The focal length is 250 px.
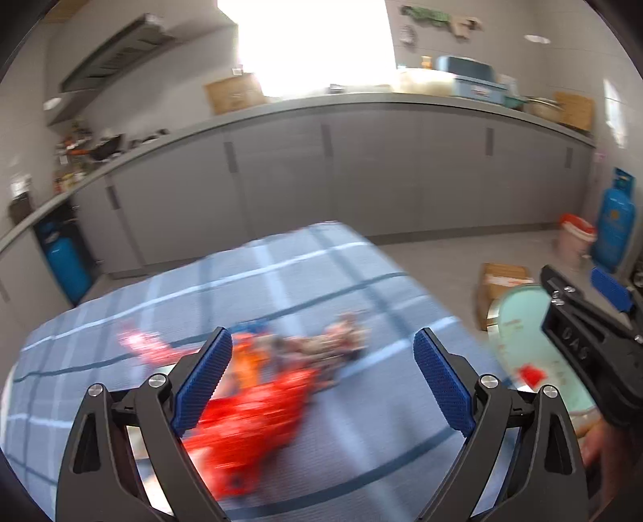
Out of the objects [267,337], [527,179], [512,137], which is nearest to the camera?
[267,337]

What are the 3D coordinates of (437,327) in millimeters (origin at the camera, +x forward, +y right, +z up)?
(247, 128, -71)

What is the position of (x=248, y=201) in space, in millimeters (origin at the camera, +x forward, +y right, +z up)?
(1117, -350, 296)

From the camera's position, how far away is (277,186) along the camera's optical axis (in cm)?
108.3

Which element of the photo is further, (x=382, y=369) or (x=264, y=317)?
(x=264, y=317)

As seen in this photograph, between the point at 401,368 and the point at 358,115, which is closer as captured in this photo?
the point at 401,368

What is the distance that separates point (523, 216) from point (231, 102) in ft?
6.315

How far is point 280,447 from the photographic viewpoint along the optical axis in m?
0.164

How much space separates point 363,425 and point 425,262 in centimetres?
109.1

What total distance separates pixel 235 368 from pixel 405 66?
5.816ft

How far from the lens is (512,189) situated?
1.069 metres

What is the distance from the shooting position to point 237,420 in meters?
0.140

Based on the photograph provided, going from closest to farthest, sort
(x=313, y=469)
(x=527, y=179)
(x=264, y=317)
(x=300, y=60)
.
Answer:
(x=313, y=469) → (x=264, y=317) → (x=527, y=179) → (x=300, y=60)

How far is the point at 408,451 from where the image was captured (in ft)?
0.478

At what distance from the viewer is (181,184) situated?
104.1 centimetres

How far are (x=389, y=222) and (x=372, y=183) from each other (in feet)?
0.738

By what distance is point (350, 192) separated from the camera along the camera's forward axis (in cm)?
111.1

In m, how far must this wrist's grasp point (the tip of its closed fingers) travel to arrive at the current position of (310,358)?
0.090

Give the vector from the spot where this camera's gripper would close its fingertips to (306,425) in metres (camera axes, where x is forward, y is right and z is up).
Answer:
(0.051, -0.013, -0.104)

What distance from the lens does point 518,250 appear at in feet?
3.637

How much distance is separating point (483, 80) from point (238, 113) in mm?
1340

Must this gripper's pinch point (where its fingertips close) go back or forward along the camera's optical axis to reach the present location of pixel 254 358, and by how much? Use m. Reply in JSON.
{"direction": "forward", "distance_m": 0.086}

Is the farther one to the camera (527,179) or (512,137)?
(527,179)

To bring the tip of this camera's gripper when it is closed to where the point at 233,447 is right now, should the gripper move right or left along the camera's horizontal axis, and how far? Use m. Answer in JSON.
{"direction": "left", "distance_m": 0.060}

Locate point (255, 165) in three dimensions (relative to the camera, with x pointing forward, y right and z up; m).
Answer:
(1.019, -0.295, 0.440)

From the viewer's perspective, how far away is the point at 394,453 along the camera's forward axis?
0.148 meters

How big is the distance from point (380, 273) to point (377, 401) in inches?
7.36
